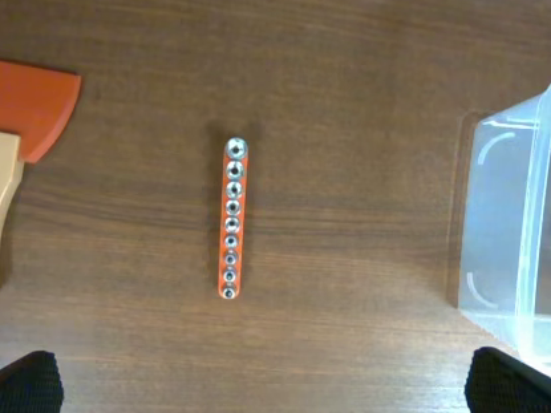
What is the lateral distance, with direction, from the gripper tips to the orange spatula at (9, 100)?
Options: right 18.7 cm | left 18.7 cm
left 18.7 cm
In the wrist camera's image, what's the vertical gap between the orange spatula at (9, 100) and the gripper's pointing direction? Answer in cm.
Up 1.3 cm
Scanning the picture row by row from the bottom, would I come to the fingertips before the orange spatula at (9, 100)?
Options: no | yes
yes
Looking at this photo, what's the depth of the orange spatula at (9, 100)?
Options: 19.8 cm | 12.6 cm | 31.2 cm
31.2 cm
